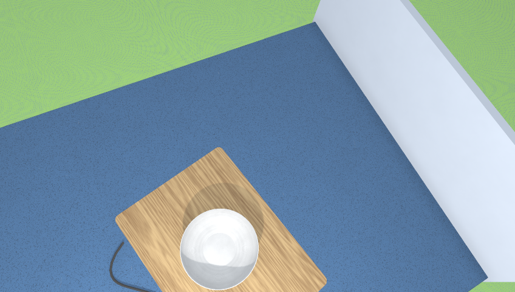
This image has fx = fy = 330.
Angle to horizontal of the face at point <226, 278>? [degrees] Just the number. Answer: 34
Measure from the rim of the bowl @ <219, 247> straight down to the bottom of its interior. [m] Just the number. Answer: 0.04
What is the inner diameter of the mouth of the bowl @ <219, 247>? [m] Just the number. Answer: 0.17
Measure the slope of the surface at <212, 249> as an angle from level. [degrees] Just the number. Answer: 0
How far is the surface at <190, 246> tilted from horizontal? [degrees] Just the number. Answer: 33
